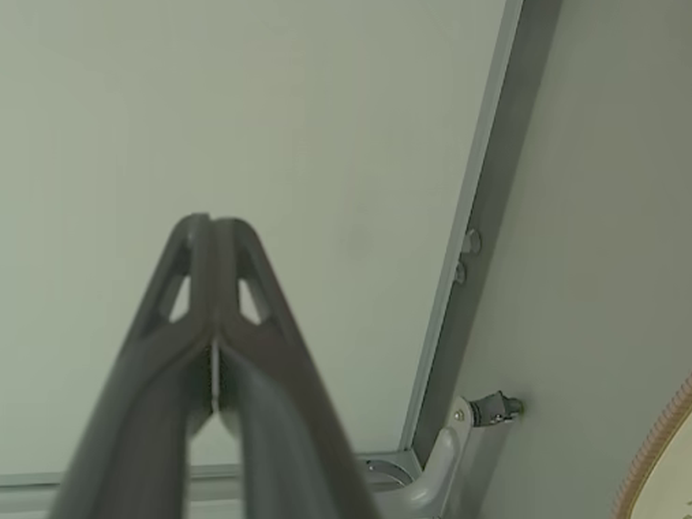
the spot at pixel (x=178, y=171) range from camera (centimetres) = 76.6
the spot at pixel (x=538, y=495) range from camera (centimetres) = 93.0
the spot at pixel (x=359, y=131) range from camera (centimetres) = 80.2
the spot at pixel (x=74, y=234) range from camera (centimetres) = 77.5
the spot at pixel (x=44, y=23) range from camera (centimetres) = 62.9
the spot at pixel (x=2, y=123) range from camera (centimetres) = 67.4
